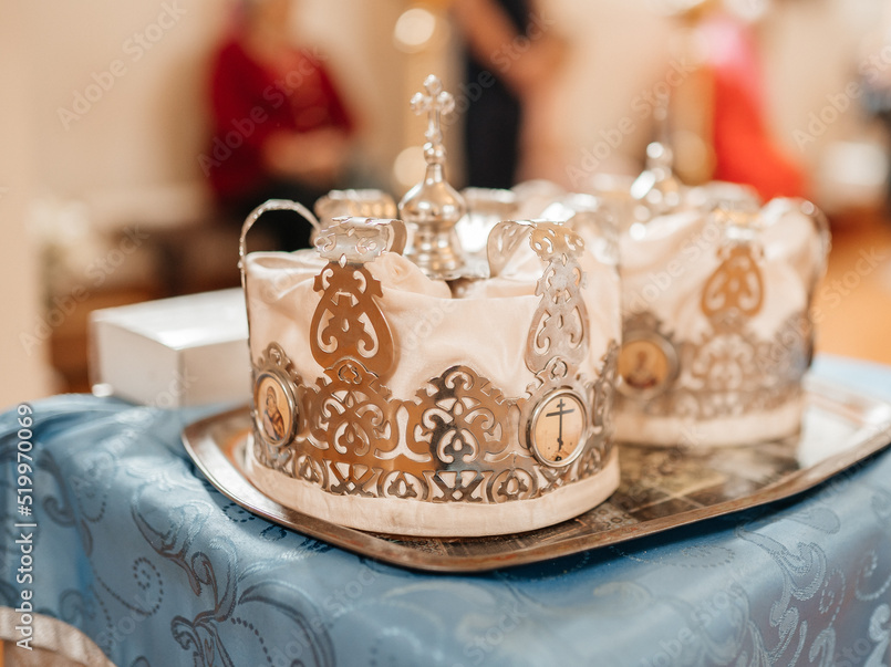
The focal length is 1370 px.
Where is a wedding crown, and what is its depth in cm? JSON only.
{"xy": [433, 368], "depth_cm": 71.5}
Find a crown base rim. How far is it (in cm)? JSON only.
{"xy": [434, 512], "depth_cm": 72.9}
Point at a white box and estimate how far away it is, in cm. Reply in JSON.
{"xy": [174, 350], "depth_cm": 91.4}
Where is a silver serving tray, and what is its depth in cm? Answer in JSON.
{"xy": [624, 510], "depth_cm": 77.4}
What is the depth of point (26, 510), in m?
0.856
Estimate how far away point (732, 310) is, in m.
0.879
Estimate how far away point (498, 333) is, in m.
0.717
